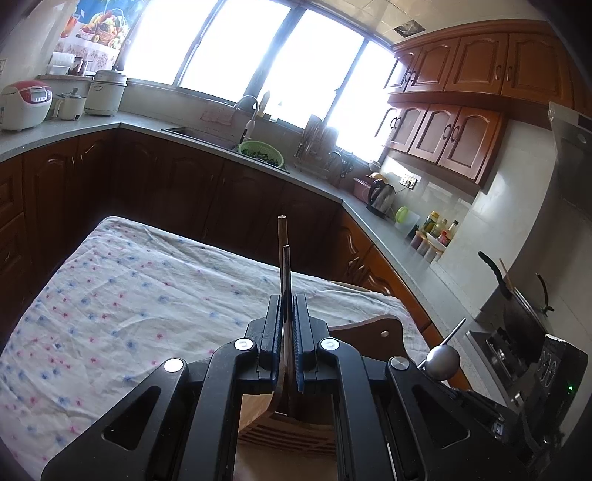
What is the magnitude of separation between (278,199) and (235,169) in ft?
0.97

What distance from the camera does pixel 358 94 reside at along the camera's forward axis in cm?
165.3

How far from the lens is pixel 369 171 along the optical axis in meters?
1.84

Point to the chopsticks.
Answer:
[284, 266]

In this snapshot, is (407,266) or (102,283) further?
(407,266)

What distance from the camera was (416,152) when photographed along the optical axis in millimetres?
1150

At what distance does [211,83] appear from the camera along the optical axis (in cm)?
149.9

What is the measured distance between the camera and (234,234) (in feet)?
4.46

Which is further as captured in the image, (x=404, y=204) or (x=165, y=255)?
(x=404, y=204)

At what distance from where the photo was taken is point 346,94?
164.8cm

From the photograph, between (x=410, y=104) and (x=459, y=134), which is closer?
(x=459, y=134)

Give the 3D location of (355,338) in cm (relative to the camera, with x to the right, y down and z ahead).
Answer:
(5.6, 7.5, 16.4)

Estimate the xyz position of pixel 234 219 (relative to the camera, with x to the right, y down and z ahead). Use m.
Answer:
(-0.297, -0.136, 1.314)

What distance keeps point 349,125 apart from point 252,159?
3.585 ft

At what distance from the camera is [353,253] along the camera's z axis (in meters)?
1.07

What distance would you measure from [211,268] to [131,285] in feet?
0.50

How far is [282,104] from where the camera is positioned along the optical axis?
1574mm

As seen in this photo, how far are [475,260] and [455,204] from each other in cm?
53.8
